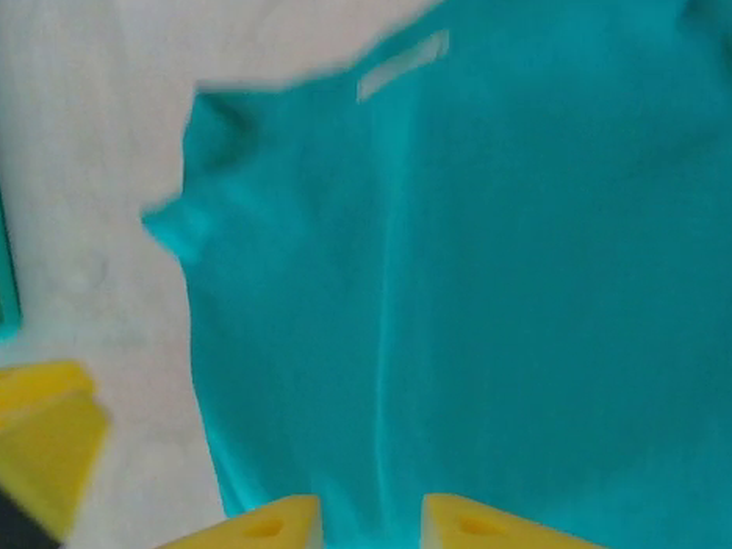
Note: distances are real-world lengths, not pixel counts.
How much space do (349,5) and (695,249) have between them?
151mm

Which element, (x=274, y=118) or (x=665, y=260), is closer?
(x=665, y=260)

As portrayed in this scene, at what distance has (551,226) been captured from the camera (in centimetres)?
17.9

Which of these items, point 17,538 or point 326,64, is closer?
point 17,538

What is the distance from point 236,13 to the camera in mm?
277

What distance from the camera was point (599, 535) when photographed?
0.18 metres

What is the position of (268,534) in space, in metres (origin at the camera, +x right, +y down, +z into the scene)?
(-0.012, 0.033, 0.077)

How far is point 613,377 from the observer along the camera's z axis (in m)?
0.17

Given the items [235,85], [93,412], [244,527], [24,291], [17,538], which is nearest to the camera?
[244,527]

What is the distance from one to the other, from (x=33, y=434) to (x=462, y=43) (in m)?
0.17

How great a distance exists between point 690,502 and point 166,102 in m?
0.29

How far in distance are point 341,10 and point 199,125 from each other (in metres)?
0.09

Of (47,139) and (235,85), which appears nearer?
(235,85)

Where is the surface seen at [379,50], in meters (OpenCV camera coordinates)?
(0.005, -0.082, 0.227)

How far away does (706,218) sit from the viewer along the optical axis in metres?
0.16

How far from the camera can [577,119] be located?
17.4 centimetres

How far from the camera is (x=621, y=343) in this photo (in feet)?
0.56

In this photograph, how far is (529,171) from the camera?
0.18 m

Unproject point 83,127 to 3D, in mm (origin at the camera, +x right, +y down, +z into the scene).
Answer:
(-177, -92, 386)

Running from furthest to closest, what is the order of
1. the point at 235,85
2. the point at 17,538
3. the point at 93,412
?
the point at 235,85 > the point at 93,412 > the point at 17,538

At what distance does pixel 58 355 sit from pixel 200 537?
44.3 cm

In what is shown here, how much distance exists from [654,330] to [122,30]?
1.024 feet

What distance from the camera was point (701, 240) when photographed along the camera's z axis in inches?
6.35
